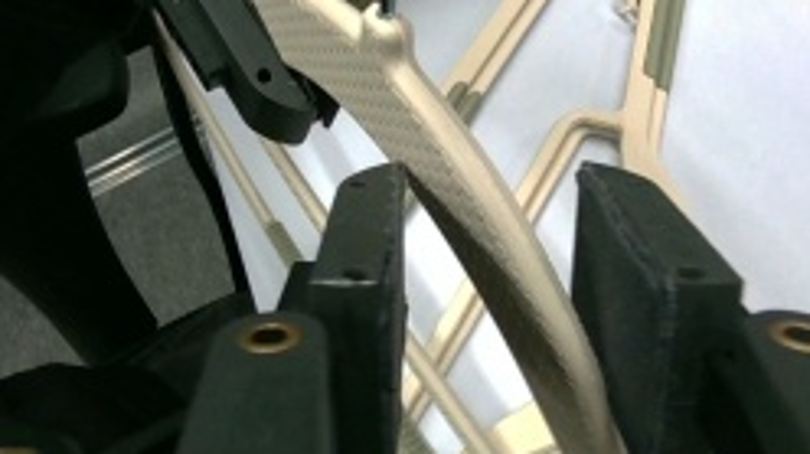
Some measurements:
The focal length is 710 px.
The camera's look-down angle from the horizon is 50 deg.
